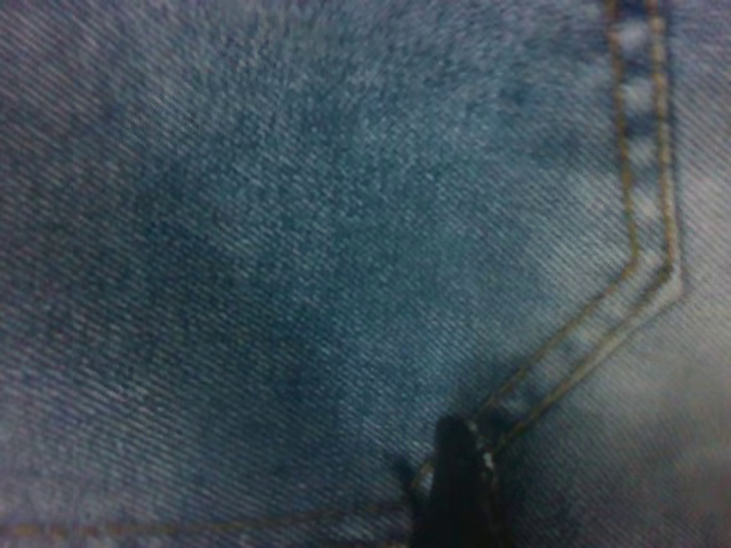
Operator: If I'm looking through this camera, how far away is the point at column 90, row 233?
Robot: Roughly 4.7 in.
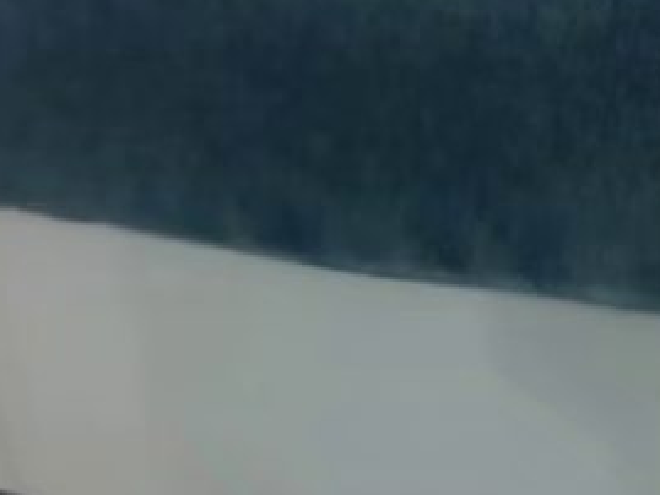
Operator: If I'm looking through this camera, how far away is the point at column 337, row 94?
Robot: Roughly 9.0 in.
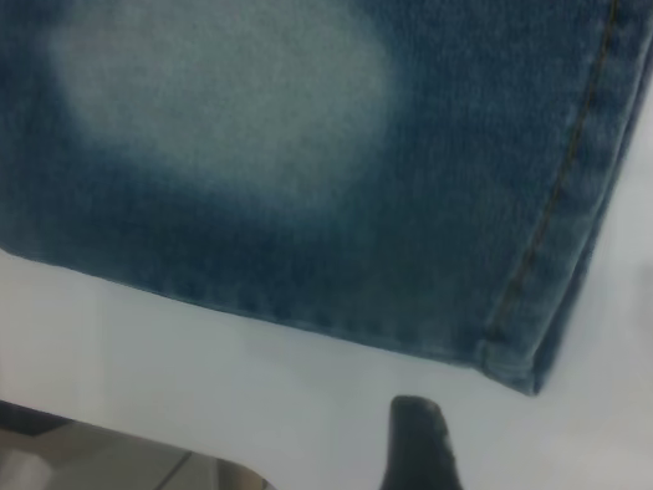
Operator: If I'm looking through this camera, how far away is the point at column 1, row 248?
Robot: Roughly 15.2 in.
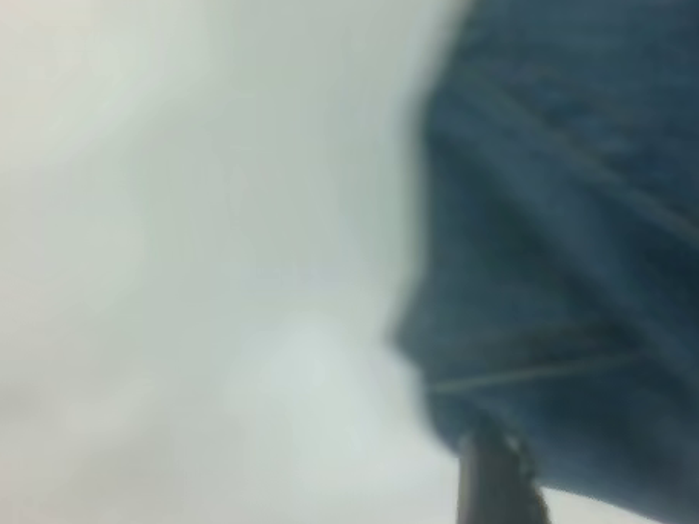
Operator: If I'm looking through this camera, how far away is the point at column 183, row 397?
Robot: Roughly 12.0 in.
